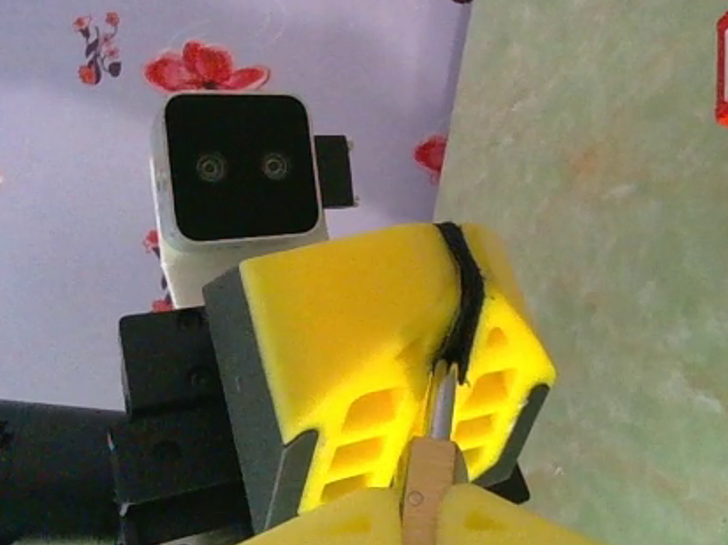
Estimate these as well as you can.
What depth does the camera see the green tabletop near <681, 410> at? Roughly 28.3 centimeters.
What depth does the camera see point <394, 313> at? Roughly 11.0 centimeters.
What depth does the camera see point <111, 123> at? Roughly 65.8 centimeters.
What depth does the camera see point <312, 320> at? Roughly 11.5 centimeters.
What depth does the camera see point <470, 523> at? Roughly 7.9 centimeters.
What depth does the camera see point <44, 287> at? Roughly 67.6 centimeters.
